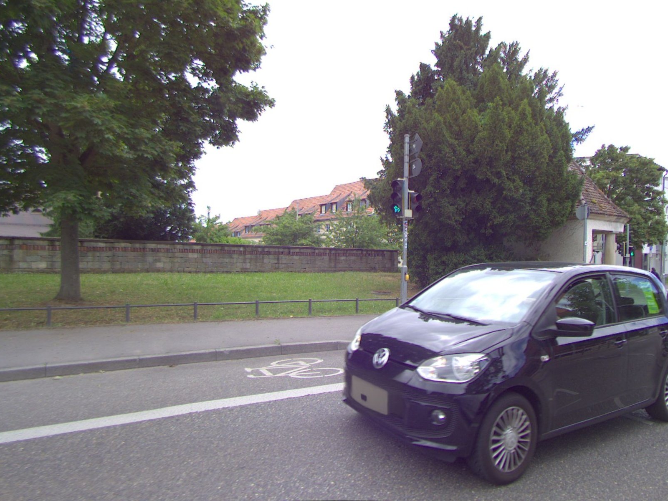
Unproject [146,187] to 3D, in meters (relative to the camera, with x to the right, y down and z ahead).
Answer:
(-3.78, -1.22, 8.39)

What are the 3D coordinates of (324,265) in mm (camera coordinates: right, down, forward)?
(-496, 738, 21435)

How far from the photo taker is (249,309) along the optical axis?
8877mm

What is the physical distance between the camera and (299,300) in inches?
416

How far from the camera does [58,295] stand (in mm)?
9052

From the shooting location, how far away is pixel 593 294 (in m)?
3.45

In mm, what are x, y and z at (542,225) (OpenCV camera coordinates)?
(6537, -753, 12729)

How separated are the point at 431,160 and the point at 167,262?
37.3ft

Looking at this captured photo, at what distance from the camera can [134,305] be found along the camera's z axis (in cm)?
896

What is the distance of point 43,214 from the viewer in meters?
65.4

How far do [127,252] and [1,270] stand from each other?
14.0 ft

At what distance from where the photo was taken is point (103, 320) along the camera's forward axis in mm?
7226

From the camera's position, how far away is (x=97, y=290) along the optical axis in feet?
34.8

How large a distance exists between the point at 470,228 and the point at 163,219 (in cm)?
1209

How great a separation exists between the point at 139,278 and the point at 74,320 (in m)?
6.32

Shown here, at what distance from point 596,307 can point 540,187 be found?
10.5 meters

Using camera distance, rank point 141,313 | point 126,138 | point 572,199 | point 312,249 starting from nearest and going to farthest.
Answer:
1. point 126,138
2. point 141,313
3. point 572,199
4. point 312,249

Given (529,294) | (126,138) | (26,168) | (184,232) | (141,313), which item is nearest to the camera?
(529,294)

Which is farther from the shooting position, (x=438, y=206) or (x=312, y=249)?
(x=312, y=249)

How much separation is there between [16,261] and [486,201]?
15898 millimetres

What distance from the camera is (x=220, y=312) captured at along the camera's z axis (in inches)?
329

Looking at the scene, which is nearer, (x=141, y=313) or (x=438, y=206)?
(x=141, y=313)

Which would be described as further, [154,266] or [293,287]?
[154,266]
